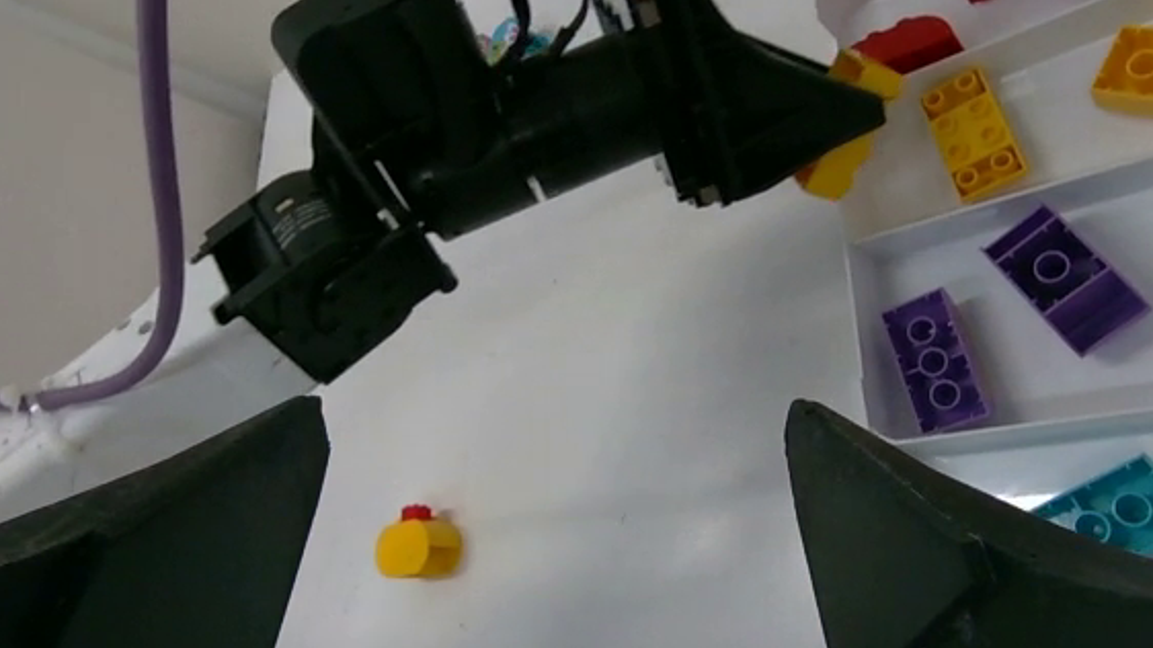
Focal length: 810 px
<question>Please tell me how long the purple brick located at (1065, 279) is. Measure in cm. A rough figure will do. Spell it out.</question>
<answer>Six centimetres.</answer>
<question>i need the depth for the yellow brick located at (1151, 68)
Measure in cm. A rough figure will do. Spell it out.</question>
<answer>Thirty-four centimetres.</answer>
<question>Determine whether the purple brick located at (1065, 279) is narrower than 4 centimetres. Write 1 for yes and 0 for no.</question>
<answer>1</answer>
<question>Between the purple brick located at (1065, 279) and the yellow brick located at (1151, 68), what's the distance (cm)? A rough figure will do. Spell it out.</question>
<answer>Eleven centimetres.</answer>
